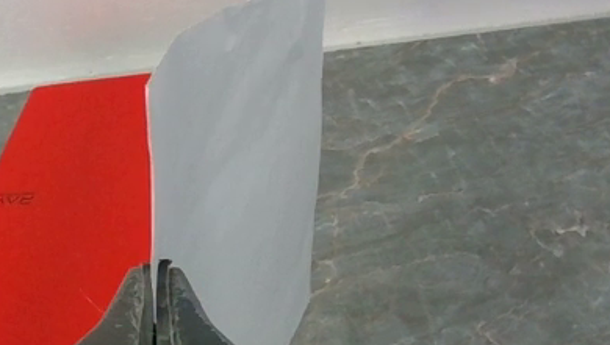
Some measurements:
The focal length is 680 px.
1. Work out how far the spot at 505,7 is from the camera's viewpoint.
about 0.674 m
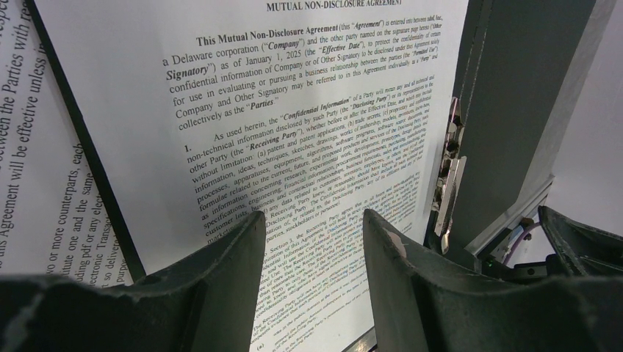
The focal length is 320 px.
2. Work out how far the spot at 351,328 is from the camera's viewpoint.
about 0.259 m
